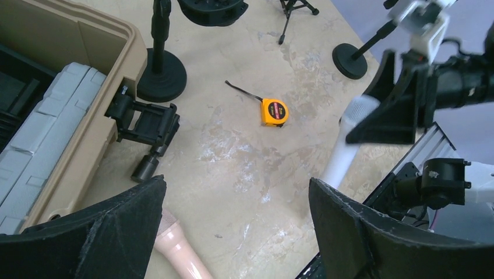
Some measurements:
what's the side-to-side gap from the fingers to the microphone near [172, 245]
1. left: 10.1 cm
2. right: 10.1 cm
1
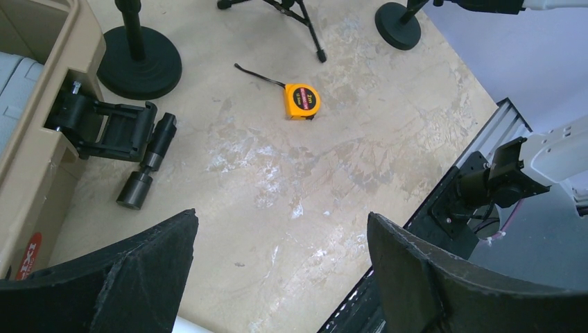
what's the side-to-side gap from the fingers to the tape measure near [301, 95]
Right: 1.3 cm.
